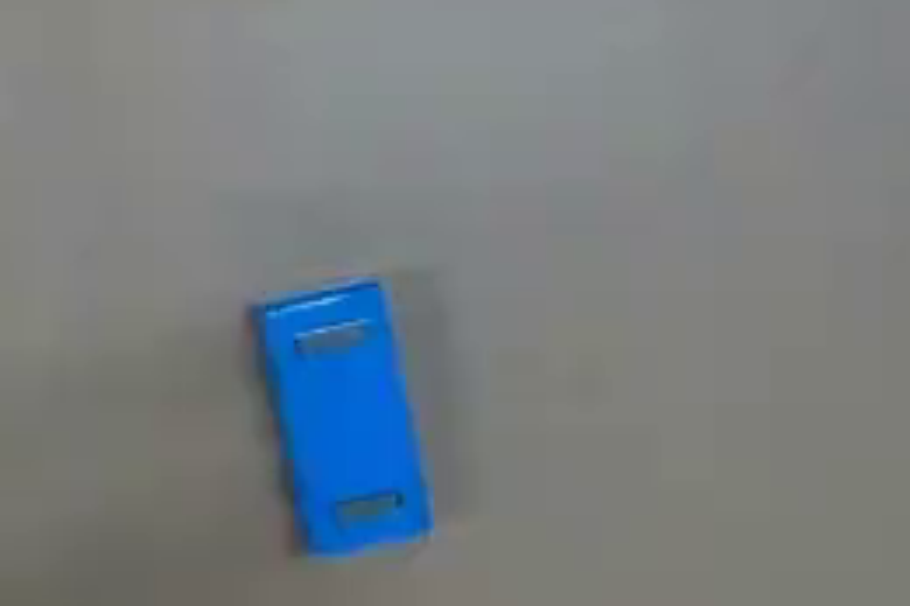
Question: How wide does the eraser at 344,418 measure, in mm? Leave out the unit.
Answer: 58

